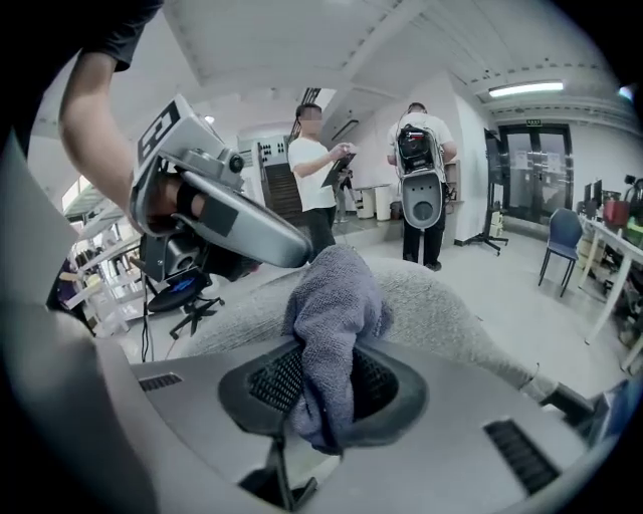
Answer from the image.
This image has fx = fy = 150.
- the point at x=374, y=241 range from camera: 275.2 centimeters
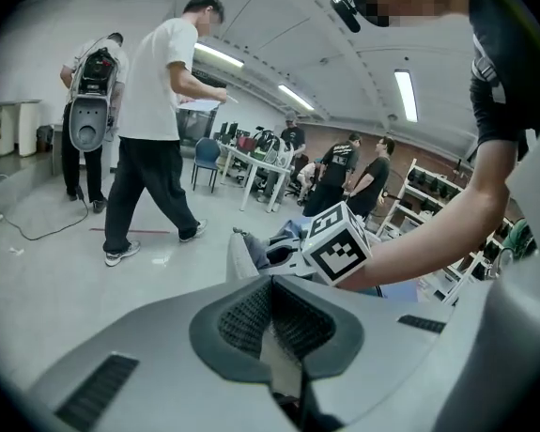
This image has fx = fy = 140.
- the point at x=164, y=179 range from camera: 73.0 centimeters
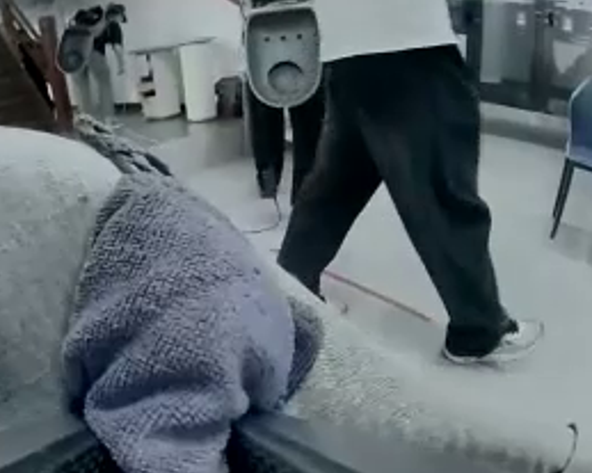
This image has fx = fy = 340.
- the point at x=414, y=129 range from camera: 79.8 centimeters
